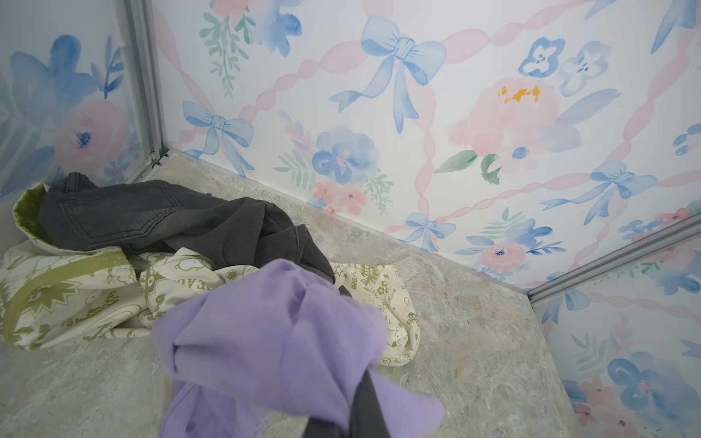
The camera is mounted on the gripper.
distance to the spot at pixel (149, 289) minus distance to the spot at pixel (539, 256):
-444 millimeters
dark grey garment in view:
Y
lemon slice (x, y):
No lemon slice in view
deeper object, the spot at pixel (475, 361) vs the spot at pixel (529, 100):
The spot at pixel (475, 361)
